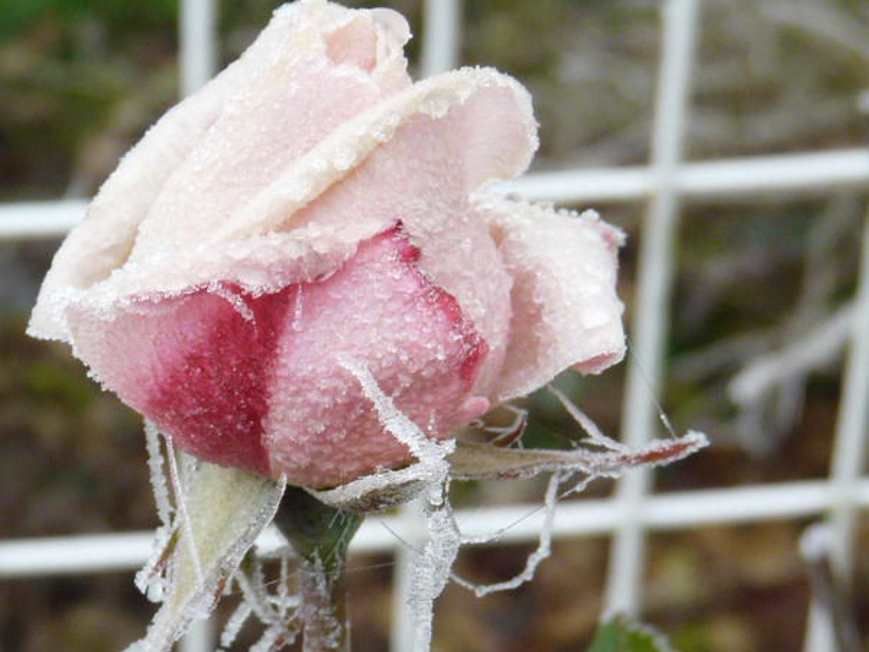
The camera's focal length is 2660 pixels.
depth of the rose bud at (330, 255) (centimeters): 22
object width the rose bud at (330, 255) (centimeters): 5
